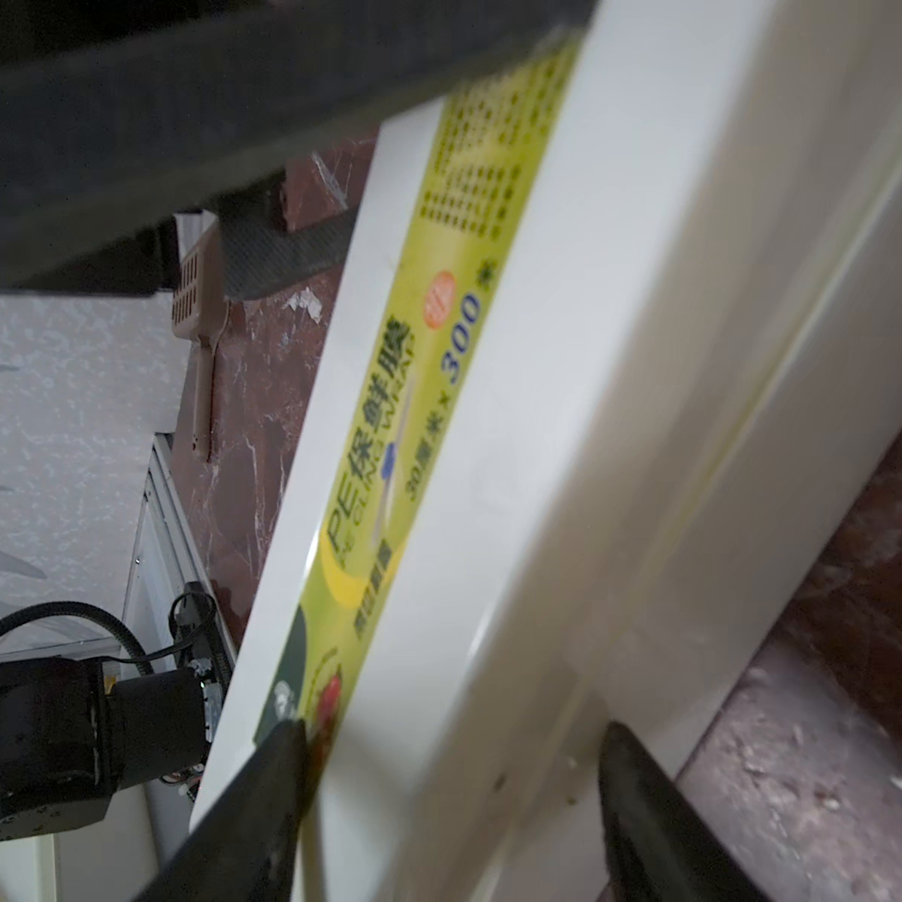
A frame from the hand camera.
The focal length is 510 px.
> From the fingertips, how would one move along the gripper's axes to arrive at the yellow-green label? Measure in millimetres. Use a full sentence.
My fingers reach the yellow-green label once I move 6 mm to the right, 94 mm up and 13 mm forward.
